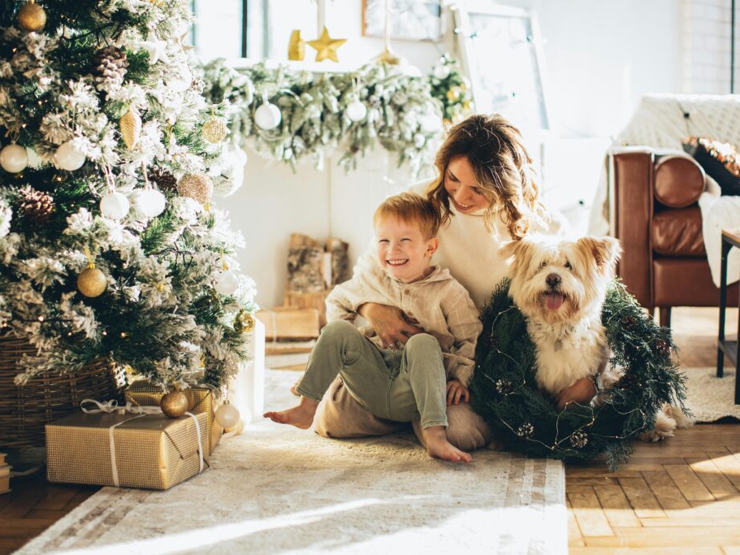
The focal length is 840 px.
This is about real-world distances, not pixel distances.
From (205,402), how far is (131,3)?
1.03m

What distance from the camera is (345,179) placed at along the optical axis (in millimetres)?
4124

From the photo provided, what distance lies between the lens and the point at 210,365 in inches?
87.9

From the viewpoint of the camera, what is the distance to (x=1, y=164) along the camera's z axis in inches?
78.3

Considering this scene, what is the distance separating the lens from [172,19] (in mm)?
2119

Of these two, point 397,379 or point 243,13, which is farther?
point 243,13

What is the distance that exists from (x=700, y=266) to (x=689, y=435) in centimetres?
123

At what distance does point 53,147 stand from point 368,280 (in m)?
0.94

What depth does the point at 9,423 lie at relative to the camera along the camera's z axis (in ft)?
6.99

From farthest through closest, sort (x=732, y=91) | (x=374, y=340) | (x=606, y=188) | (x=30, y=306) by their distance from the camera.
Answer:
(x=732, y=91), (x=606, y=188), (x=374, y=340), (x=30, y=306)

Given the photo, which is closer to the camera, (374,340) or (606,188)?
(374,340)

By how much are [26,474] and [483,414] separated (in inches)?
47.2

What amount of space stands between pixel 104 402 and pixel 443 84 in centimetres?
254

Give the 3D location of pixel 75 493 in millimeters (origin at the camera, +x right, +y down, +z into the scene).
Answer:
(-708, 521, 2027)

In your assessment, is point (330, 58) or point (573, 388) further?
point (330, 58)

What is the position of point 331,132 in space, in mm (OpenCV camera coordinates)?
(-171, -651, 3744)

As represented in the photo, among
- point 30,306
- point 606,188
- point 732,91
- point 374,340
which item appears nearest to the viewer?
point 30,306

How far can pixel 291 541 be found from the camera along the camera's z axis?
68.0 inches

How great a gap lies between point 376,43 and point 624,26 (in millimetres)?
1975

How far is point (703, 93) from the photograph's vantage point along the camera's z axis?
220 inches

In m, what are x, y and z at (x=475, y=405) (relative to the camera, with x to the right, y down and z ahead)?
(0.29, 0.35, 2.30)

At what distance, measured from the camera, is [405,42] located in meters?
4.71

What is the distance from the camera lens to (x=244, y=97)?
3.53 meters
